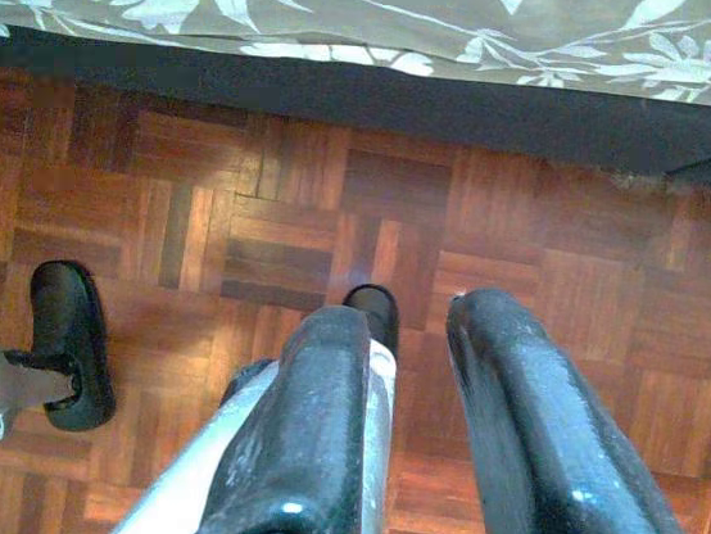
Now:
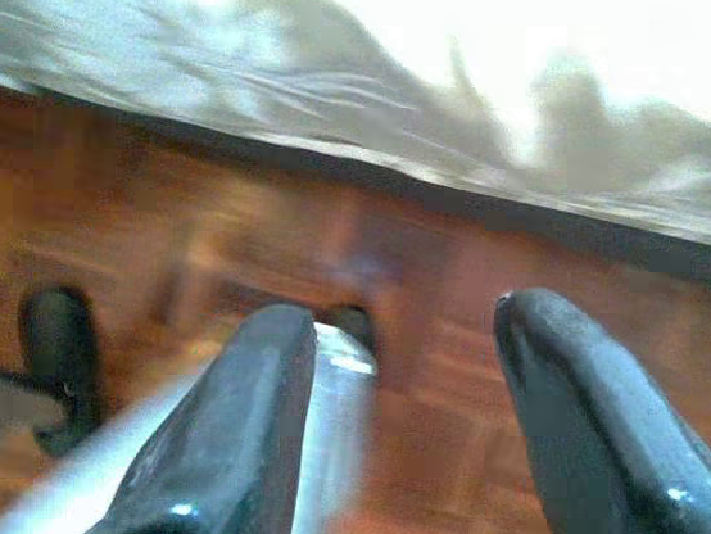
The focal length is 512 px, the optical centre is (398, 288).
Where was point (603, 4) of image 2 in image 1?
out of view
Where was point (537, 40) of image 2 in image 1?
out of view
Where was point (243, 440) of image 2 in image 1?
on the gripper
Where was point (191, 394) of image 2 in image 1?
on the gripper
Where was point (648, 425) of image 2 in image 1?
on the gripper
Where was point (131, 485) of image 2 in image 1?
on the gripper
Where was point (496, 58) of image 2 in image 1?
out of view
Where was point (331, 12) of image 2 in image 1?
out of view
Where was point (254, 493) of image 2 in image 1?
on the gripper
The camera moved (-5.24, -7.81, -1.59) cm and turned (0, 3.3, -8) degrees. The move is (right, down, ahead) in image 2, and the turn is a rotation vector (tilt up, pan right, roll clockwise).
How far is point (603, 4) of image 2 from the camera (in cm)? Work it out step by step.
Same point in image 1: out of view, so can't triangulate
Depth ≈ 20.9 cm
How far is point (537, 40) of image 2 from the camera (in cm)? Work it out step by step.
Same point in image 1: out of view, so can't triangulate
Depth ≈ 22.0 cm
